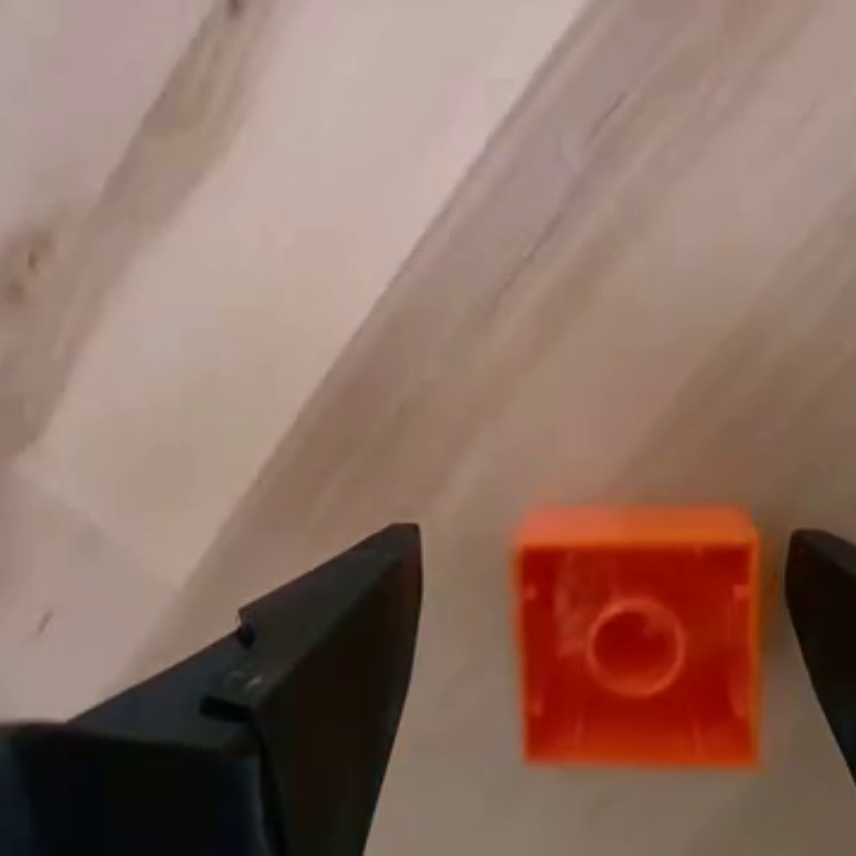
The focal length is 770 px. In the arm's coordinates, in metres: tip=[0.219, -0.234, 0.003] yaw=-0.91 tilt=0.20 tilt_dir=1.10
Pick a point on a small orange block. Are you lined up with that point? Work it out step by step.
Small orange block: pixel (631, 574)
Where the gripper would land: (600, 570)
Error right in the image ≈ 0.004 m
Error up in the image ≈ 0.002 m
Image right, in the arm's axes = (cos(yaw), sin(yaw)) = (cos(-0.91), sin(-0.91)) = (0.614, -0.790)
Image up, in the arm's axes = (-sin(yaw), cos(yaw)) = (0.790, 0.614)
Move = error right × image right + error up × image up = 0.004 × (0.614, -0.790) + 0.002 × (0.790, 0.614) = (0.004, -0.002) m
Goal = tip + move = (0.219, -0.234) + (0.004, -0.002) = (0.223, -0.236) m
Distance to move = √(0.004² + (-0.002)²) = 0.004 m
Lined up (within 0.02 m)? 0.004 < 0.02, so yes
